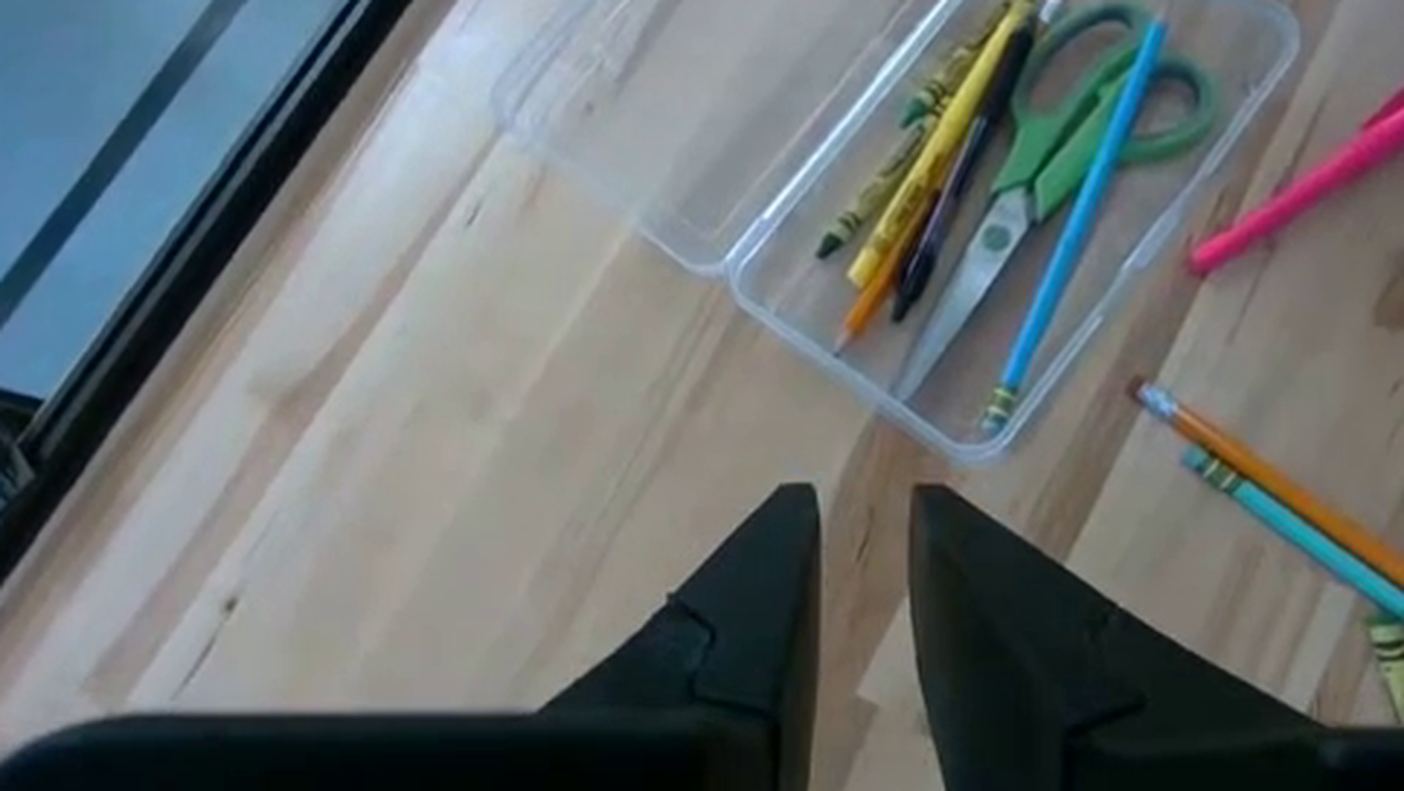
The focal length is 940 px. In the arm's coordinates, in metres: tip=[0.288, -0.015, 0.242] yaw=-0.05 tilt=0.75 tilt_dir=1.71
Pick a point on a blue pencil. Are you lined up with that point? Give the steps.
Blue pencil: at (1074, 219)
Spot straight below the gripper: (938, 679)
Gap right in the image ≈ 0.063 m
Gap up in the image ≈ 0.169 m
Image right, in the arm's axes = (cos(yaw), sin(yaw)) = (cos(-0.05), sin(-0.05)) = (0.999, -0.050)
Image up, in the arm's axes = (-sin(yaw), cos(yaw)) = (0.050, 0.999)
Move = gap right × image right + gap up × image up = 0.063 × (0.999, -0.050) + 0.169 × (0.050, 0.999) = (0.071, 0.166) m
Target = tip + move = (0.288, -0.015) + (0.071, 0.166) = (0.359, 0.151) m
Distance to move = √(0.071² + 0.166²) = 0.181 m
Lined up (within 0.02 m)? 0.181 ≥ 0.02, so no
